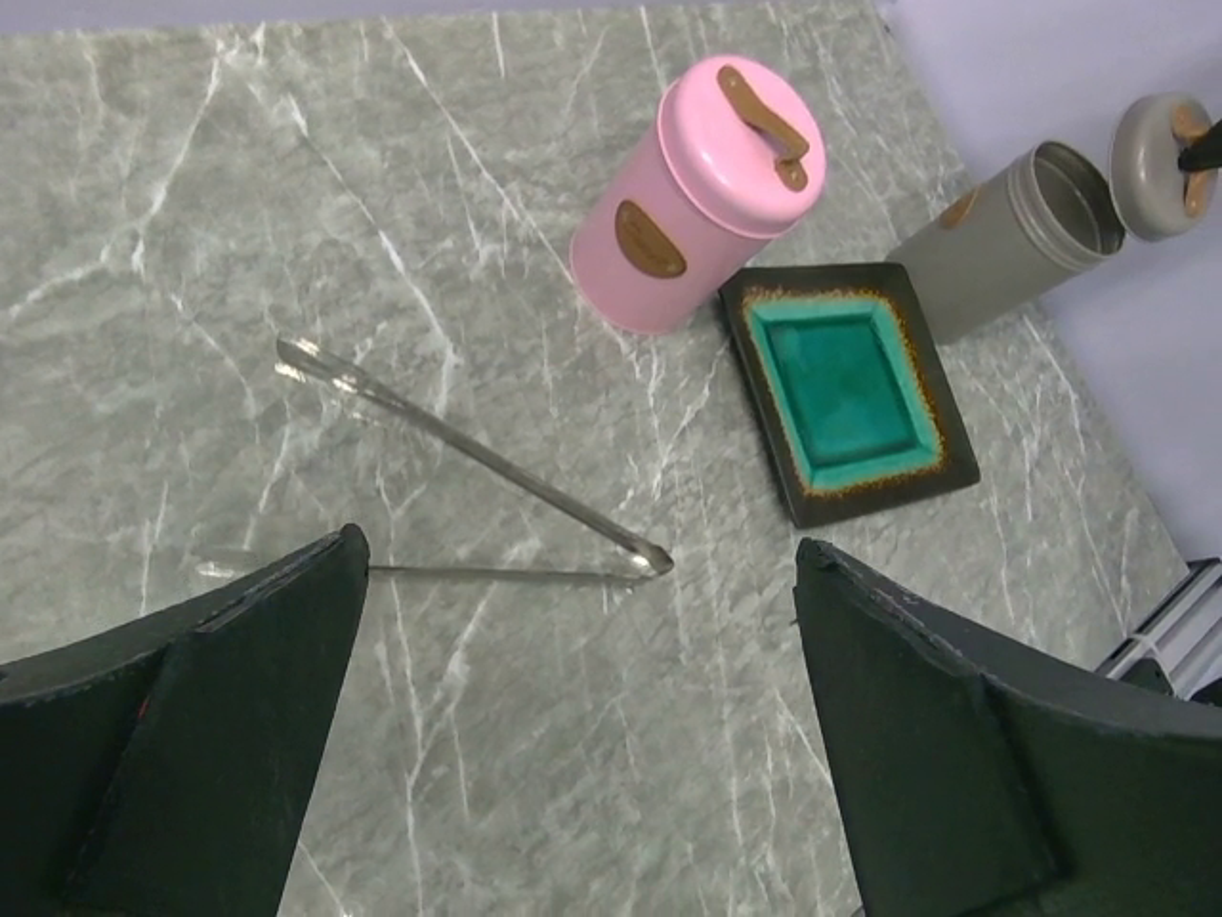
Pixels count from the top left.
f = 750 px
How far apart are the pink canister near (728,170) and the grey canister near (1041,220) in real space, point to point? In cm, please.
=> 29.7 cm
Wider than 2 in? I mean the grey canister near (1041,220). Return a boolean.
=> True
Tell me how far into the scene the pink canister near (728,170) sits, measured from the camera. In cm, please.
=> Looks like 40.9 cm.
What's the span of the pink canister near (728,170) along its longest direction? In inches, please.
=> Around 7.4 in, longest side.
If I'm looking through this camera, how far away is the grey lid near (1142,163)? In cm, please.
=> Roughly 54.3 cm from the viewpoint.
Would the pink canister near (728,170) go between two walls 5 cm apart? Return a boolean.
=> False
